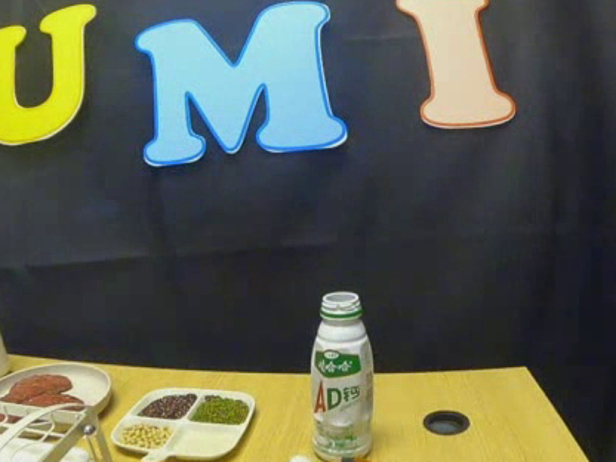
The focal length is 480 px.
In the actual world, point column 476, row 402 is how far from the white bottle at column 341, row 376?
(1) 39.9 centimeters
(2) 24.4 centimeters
(2)
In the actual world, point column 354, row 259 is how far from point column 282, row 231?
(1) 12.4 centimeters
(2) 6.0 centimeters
(1)
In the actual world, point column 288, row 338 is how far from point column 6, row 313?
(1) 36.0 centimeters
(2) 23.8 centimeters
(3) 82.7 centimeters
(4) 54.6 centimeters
(4)
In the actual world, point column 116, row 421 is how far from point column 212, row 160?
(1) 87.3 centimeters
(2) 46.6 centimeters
(2)
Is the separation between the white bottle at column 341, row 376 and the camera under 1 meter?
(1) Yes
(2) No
(1)
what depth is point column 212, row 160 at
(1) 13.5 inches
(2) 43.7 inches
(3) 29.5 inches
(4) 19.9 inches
(3)
